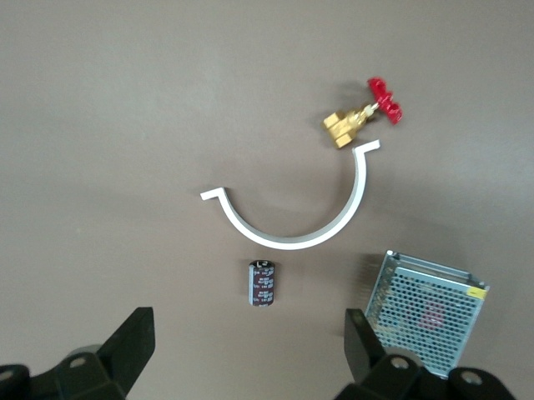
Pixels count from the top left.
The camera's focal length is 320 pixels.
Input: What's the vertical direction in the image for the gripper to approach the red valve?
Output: up
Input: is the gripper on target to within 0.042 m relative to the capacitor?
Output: yes
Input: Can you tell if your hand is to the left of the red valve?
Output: yes
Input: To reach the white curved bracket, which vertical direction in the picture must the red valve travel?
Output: down
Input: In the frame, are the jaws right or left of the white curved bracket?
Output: left
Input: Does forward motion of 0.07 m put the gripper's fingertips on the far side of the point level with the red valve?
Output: no
